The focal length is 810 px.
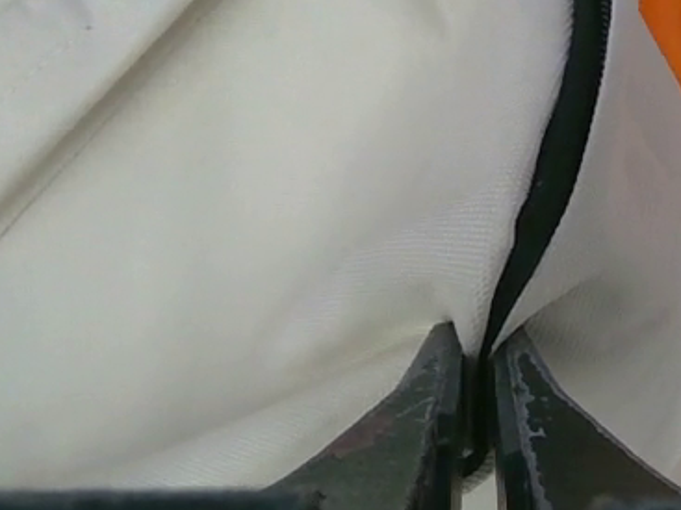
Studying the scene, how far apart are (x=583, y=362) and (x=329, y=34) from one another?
0.344ft

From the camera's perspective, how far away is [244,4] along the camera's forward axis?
0.721ft

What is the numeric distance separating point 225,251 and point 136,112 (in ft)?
0.157

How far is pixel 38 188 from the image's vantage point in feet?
0.807

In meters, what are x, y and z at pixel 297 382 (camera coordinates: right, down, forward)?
(-0.010, 0.032, 0.206)

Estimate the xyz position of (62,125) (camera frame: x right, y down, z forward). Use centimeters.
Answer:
(-7.3, -3.5, 23.3)

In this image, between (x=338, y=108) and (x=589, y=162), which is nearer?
(x=589, y=162)

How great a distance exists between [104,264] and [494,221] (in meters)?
0.129

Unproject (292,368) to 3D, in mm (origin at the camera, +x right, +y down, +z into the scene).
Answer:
(-11, 28, 207)

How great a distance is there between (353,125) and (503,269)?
0.076 meters

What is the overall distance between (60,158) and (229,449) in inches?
3.74

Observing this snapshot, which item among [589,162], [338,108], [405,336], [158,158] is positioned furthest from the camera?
[158,158]

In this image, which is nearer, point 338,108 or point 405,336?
point 405,336

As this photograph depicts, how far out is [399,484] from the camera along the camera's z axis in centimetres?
7.7

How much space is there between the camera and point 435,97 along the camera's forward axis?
0.190 metres

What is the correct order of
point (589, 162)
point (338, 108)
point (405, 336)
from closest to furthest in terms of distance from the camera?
1. point (589, 162)
2. point (405, 336)
3. point (338, 108)

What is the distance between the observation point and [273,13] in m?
0.216

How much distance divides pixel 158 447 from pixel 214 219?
0.065 metres

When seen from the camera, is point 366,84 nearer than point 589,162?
No

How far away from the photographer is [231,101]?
222mm

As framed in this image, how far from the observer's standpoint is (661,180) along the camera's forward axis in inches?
6.64

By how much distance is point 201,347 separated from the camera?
225 millimetres

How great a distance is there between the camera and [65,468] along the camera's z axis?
253mm
